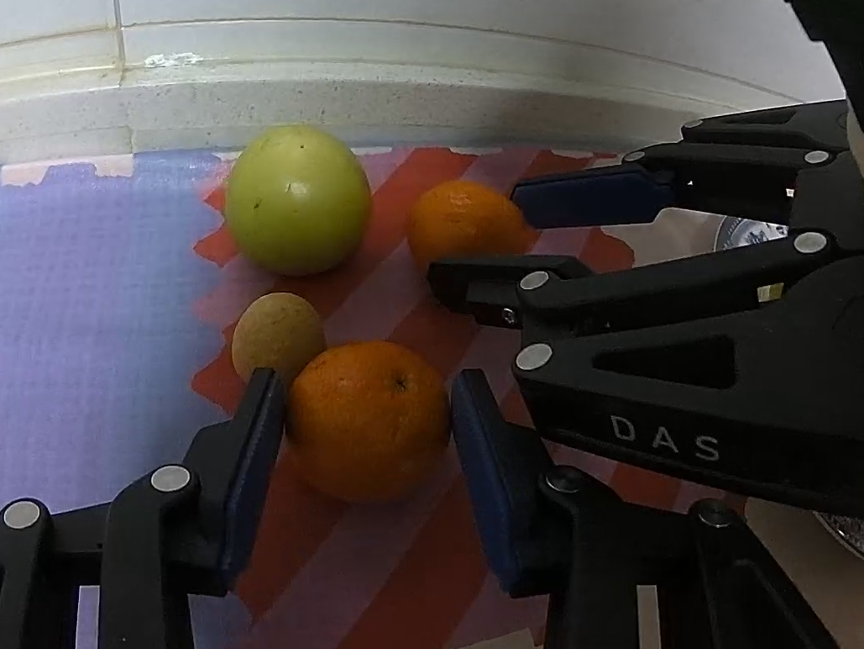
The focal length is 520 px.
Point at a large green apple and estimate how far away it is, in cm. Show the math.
Location: (295, 198)
Endpoints: (273, 272), (321, 130)
Size in the image = √((321 − 273)² + (272 − 130)²) = 150 px
Actual size ≈ 4.7 cm
Depth = focal length × actual size ÷ size in the image = 520 × 4.7 ÷ 150 = 16.3 cm
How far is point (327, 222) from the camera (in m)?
0.16
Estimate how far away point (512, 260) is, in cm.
12.5
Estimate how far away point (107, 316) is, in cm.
15.2
